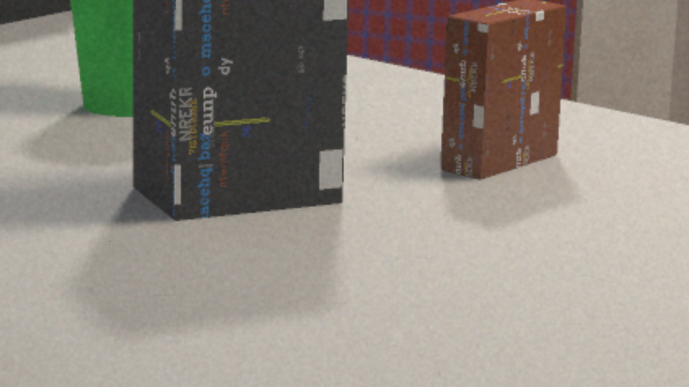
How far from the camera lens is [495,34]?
3.812ft

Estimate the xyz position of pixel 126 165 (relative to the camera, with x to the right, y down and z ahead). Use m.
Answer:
(-0.121, -0.016, 1.189)

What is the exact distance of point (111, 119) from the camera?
4.208 ft

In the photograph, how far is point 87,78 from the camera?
1.29m

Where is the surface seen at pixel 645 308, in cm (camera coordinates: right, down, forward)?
(13.9, 5.3, 98.6)

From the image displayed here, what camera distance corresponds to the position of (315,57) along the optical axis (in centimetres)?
110.0

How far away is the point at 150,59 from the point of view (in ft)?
3.61

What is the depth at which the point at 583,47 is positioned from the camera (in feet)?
9.63

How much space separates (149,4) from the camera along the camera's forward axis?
1094 mm

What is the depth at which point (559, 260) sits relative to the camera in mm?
1049

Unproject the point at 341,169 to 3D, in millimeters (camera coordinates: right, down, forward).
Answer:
(-2, -12, 1124)

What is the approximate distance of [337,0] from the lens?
1096mm
